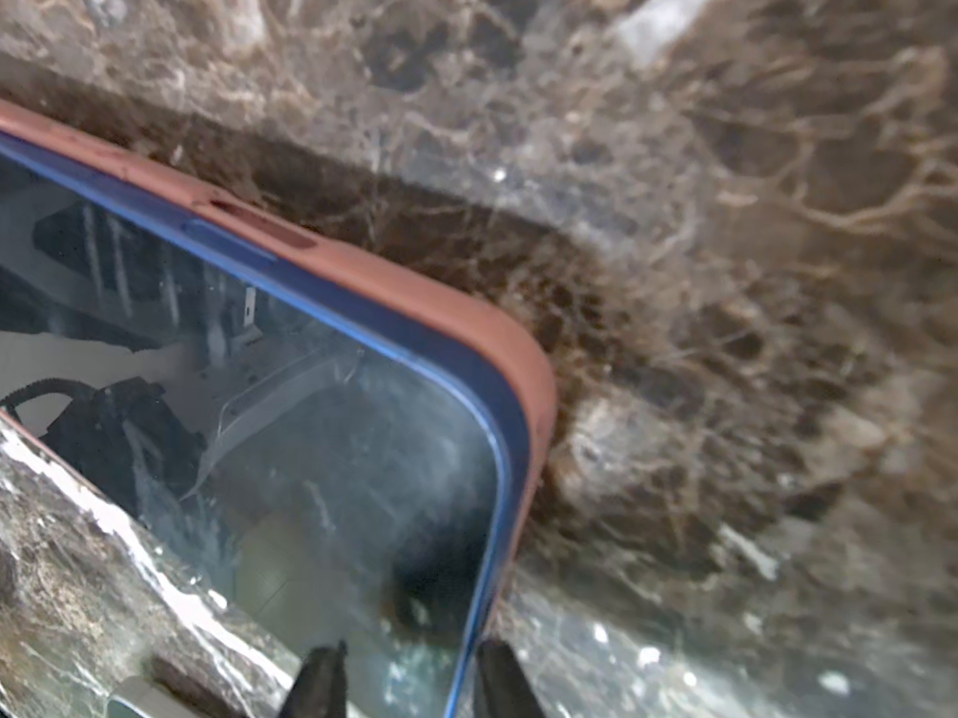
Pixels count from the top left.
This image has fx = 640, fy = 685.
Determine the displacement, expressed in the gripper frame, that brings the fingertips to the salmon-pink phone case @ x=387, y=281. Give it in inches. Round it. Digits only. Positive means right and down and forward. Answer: [+0, -2, +1]
